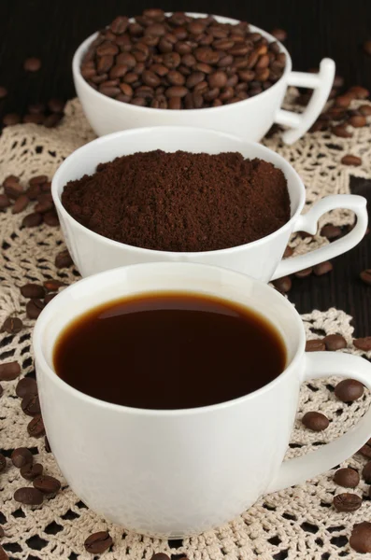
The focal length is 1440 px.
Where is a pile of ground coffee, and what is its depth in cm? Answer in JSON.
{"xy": [181, 201], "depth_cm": 55.8}
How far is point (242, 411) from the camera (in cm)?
43.3
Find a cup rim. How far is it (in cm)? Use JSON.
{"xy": [157, 412], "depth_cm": 42.7}
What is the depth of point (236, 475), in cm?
44.8
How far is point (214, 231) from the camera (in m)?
0.554
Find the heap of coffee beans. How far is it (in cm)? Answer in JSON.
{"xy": [180, 62], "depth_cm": 66.4}
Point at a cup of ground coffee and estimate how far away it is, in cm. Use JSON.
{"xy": [189, 203], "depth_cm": 55.8}
